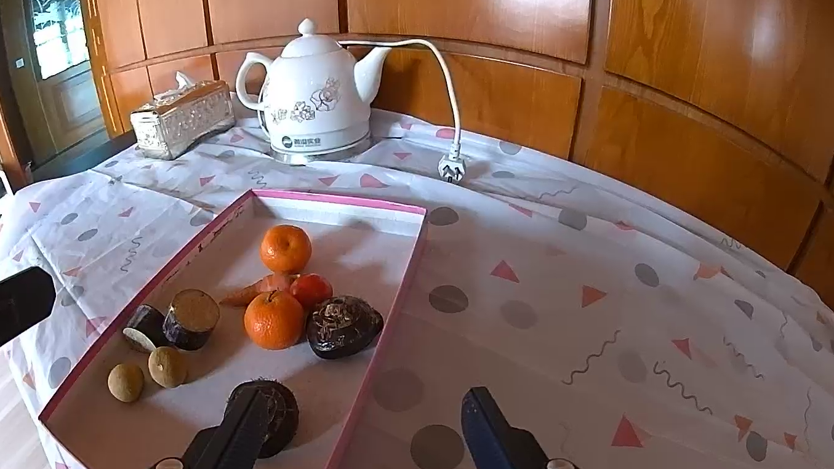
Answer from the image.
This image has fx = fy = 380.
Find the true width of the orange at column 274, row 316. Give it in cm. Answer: 3.9
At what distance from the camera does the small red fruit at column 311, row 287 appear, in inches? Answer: 10.3
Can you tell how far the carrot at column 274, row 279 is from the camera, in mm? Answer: 272
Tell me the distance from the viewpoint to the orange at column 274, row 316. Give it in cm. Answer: 22.9
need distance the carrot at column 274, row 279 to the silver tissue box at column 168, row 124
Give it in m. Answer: 0.461
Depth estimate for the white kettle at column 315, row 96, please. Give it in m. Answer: 0.426
